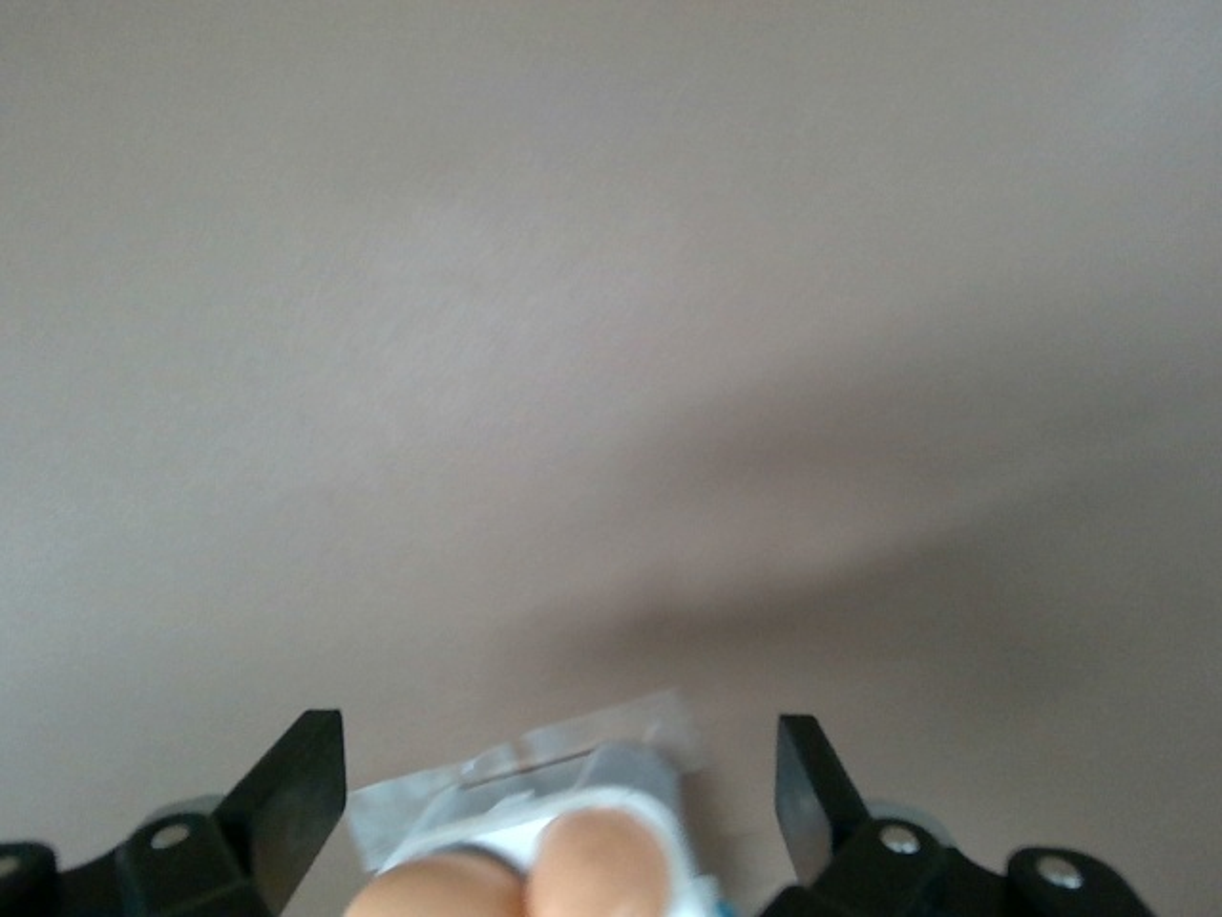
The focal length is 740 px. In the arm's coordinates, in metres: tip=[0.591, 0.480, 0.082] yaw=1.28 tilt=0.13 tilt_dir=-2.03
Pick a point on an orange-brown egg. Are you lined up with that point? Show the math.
Orange-brown egg: pixel (600, 868)
Spot straight below the gripper: (613, 614)
Offset right in the image ~ 0.001 m
Offset up in the image ~ -0.062 m
Image right, in the arm's axes = (cos(yaw), sin(yaw)) = (cos(1.28), sin(1.28)) = (0.287, 0.958)
Image up, in the arm's axes = (-sin(yaw), cos(yaw)) = (-0.958, 0.287)
Move = offset right * image right + offset up * image up = 0.001 * (0.287, 0.958) + (-0.062) * (-0.958, 0.287) = (0.060, -0.017) m
New position = tip + move = (0.591, 0.480) + (0.060, -0.017) = (0.651, 0.463) m
Distance to move = sqrt(0.060**2 + (-0.017)**2) = 0.062 m
Lined up (within 0.02 m)? 0.062 >= 0.02, so no
